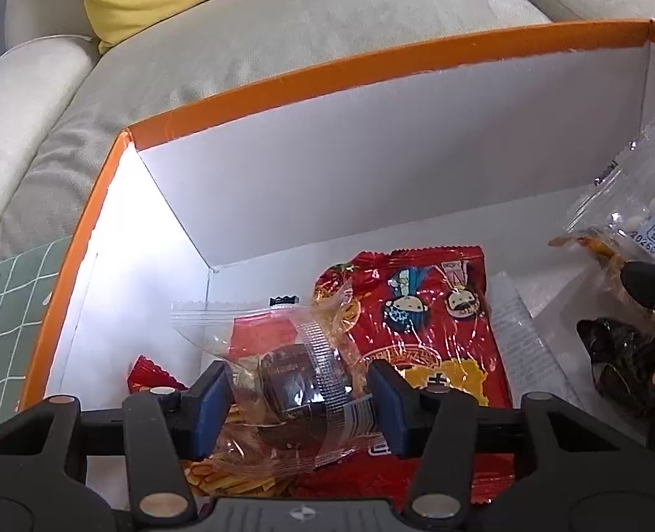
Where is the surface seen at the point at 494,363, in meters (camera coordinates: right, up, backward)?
(0.063, -0.036, -0.164)

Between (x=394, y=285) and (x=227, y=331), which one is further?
(x=394, y=285)

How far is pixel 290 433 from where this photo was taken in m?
0.126

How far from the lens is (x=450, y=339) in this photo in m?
0.173

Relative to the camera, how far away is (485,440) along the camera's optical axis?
90mm

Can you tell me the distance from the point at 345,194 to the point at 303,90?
2.63 inches

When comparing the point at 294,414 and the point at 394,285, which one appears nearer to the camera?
the point at 294,414

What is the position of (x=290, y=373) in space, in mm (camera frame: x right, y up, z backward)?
(-10, -30, -128)

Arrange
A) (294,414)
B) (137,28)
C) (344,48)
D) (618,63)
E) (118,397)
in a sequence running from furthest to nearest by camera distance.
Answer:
(137,28)
(344,48)
(618,63)
(118,397)
(294,414)

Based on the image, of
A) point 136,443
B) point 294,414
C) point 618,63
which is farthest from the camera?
point 618,63

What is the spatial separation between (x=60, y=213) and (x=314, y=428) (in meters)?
0.399

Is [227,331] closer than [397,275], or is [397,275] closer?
[227,331]

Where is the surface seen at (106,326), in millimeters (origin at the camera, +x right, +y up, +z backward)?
(-85, -24, -163)

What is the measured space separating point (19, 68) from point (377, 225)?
2.587ft

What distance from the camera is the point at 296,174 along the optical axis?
237 millimetres

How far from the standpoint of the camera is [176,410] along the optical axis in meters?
0.101

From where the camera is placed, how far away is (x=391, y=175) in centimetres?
24.2

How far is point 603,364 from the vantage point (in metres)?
0.168

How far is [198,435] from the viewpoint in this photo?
0.096 metres

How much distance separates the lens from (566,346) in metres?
0.198

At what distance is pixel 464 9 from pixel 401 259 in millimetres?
400

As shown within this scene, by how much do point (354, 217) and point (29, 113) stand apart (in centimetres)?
61.5

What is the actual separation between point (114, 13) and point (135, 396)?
0.854 m
